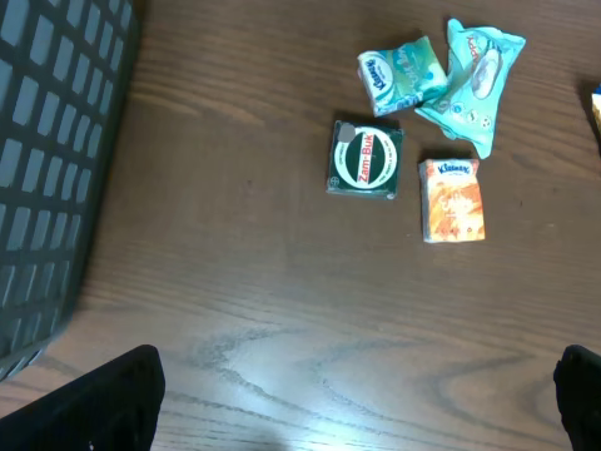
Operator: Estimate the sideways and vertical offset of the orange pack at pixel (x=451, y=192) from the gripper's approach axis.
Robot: right 8.3 centimetres and down 5.8 centimetres
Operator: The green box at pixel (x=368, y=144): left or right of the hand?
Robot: right
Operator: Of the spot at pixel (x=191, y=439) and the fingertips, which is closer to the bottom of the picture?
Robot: the spot at pixel (x=191, y=439)
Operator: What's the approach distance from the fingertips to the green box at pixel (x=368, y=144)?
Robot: 28.7 centimetres
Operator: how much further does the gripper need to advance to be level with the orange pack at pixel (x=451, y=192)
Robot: 26.3 centimetres
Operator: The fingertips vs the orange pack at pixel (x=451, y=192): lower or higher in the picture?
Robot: lower
